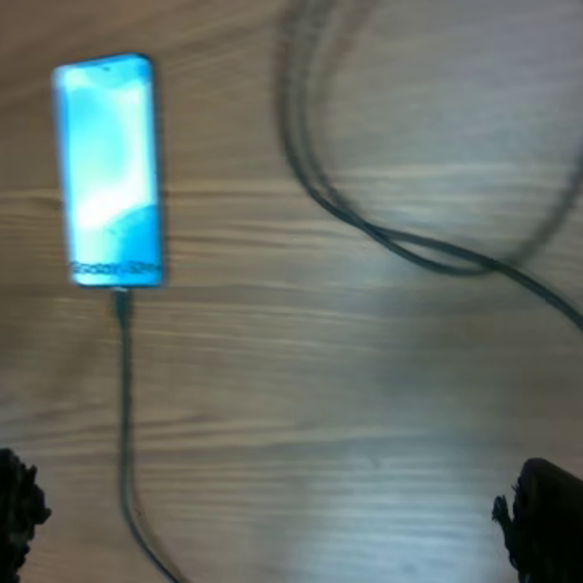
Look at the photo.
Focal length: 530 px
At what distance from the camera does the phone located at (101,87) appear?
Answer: 14 in
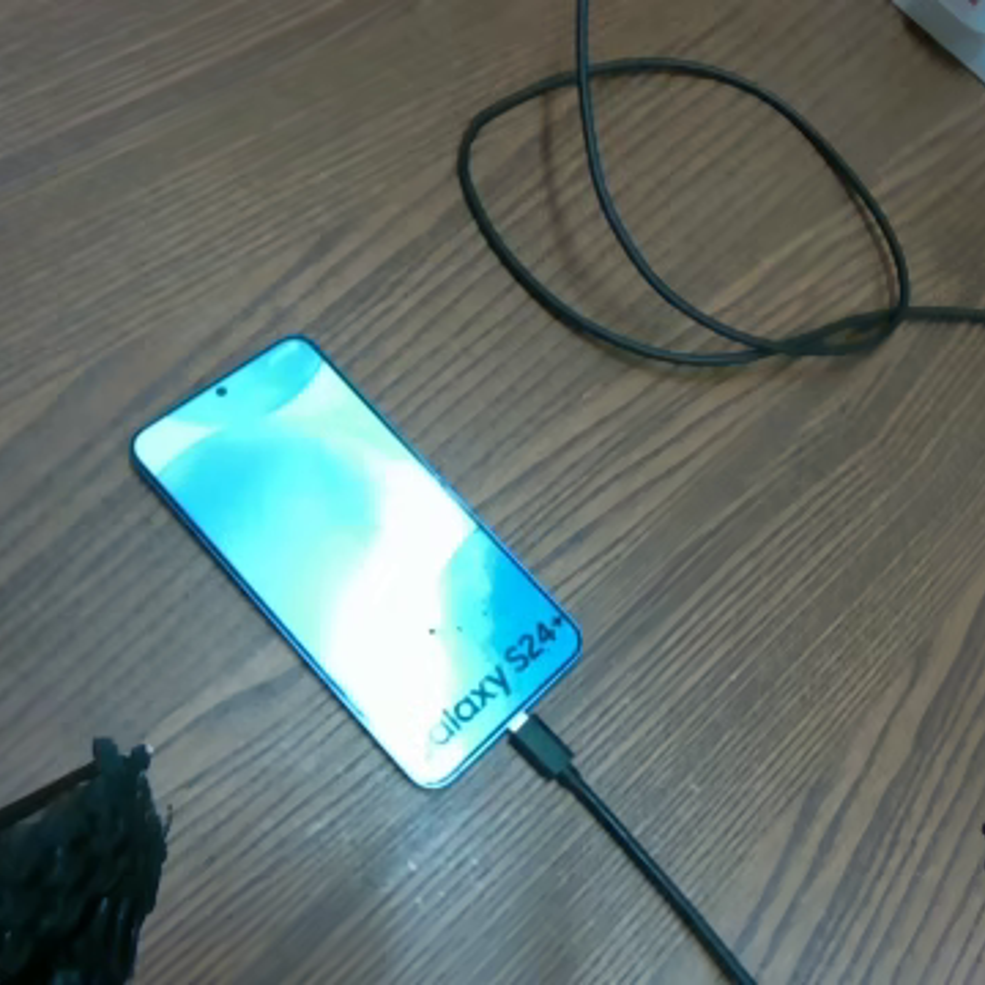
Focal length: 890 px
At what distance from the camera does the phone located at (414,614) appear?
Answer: 12 in
